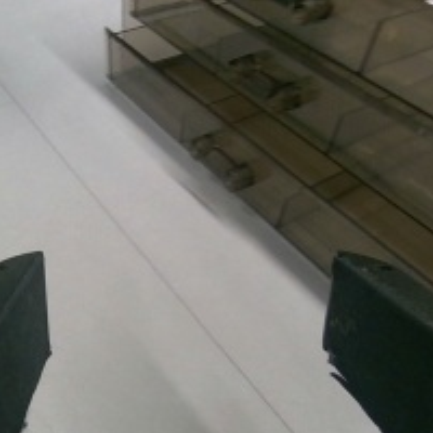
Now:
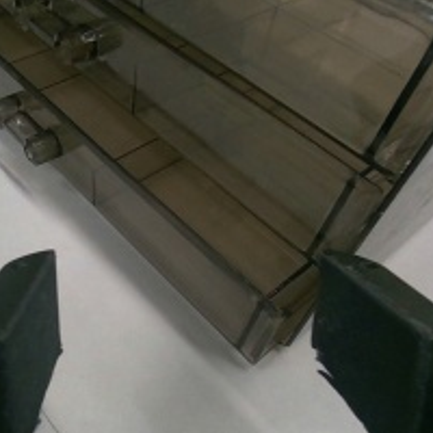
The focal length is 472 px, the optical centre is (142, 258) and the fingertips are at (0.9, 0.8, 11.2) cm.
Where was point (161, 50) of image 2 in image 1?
[369, 103]
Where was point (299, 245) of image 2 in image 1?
out of view
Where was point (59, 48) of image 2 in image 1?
[270, 99]
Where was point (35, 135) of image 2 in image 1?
[233, 167]
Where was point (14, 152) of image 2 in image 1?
[199, 181]
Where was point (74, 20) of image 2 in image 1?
[279, 77]
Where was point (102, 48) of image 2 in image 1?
[306, 99]
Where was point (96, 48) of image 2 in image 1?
[300, 99]
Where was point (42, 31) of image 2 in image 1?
[255, 86]
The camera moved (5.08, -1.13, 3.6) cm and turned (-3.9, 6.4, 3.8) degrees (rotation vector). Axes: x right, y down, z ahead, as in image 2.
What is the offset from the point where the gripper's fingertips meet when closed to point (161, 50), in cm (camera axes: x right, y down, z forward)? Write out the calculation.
In image 1: (369, 103)
Lens distortion: small
Corrected for the turn = (369, 103) rotated by (3.9, -6.4, -3.8) degrees = (301, 62)
Shift in x = 301 - 161 = 140 px
Pixels from centre = 301 - 142 = 159 px
Depth = (focal length * move right - pixels from centre * move ahead) / shift = (472 * 5.08 - 159 * 3.6) / 140 = (2397.76 - 572.4) / 140 = 1825.36 / 140 = 13.0 cm
Right of the camera = (x - centre x) * depth / focal length = (161 - 142) * 13.0 / 472 = 0.5 cm
Down from the camera = (y - centre y) * depth / focal length = (50 - 258) * 13.0 / 472 = -5.7 cm
From the fingertips = (right, down, depth) - fingertips = (0.5, -5.7, 13.0) - (0.9, 0.8, 11.2) = (-0.4, -6.5, 1.8) cm
Would the fingertips close on that exact spot? no
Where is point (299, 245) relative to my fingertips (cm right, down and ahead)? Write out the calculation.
In image 1: out of view, so can't triangulate
Depth ~ 12.1 cm
Right of the camera = (x - centre x) * depth / focal length = (299 - 142) * 12.1 / 472 = 4.0 cm
Down from the camera = (y - centre y) * depth / focal length = (245 - 258) * 12.1 / 472 = -0.3 cm
From the fingertips = (right, down, depth) - fingertips = (4.0, -0.3, 12.1) - (0.9, 0.8, 11.2) = (3.1, -1.1, 0.9) cm
Would the fingertips close on that exact spot? maybe
